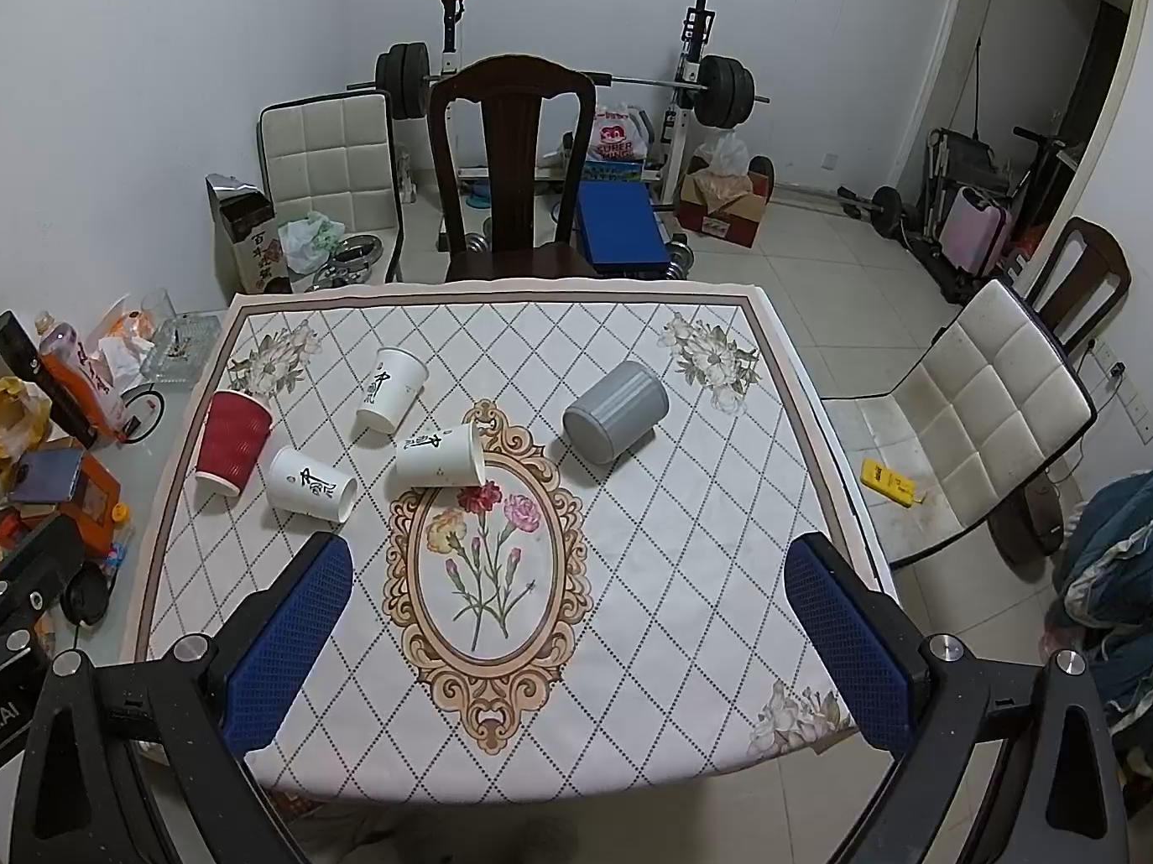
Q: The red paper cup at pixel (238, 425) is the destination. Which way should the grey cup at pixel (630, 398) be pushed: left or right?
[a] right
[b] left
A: b
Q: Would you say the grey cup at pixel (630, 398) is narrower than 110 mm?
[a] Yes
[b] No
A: a
